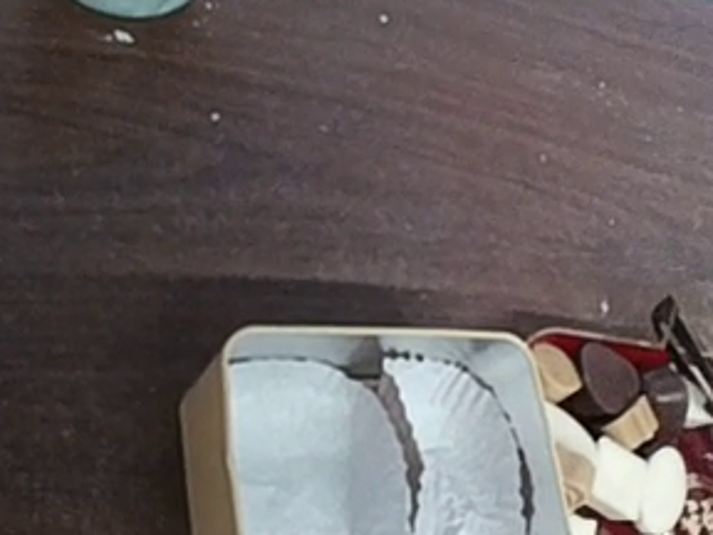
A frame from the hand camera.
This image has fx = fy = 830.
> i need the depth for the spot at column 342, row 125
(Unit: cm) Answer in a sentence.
In camera coordinates, the spot at column 342, row 125 has a depth of 36.9 cm.
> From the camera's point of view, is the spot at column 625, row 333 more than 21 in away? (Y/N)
N
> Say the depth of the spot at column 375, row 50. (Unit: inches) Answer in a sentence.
The camera is separated from the spot at column 375, row 50 by 15.8 in.
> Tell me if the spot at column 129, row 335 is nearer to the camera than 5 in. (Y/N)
N
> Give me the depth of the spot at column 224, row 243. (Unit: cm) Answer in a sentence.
In this image, the depth of the spot at column 224, row 243 is roughly 31.4 cm.
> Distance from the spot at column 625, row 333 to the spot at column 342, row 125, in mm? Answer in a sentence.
The actual distance between the spot at column 342, row 125 and the spot at column 625, row 333 is close to 165 mm.
